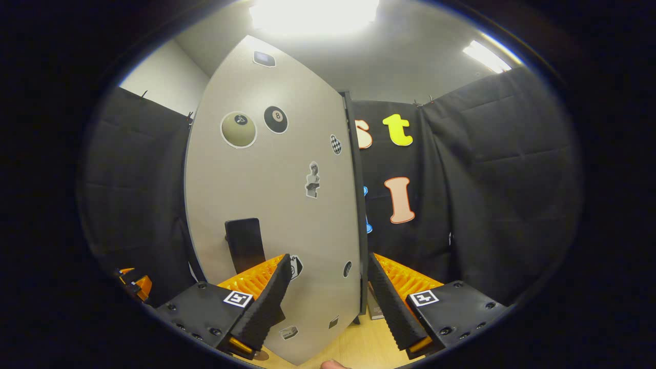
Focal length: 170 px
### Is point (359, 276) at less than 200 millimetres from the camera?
no

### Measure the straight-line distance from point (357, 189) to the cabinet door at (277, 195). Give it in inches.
8.7 inches

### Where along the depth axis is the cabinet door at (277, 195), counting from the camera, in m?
0.190 metres

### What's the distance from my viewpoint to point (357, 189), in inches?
14.6 inches

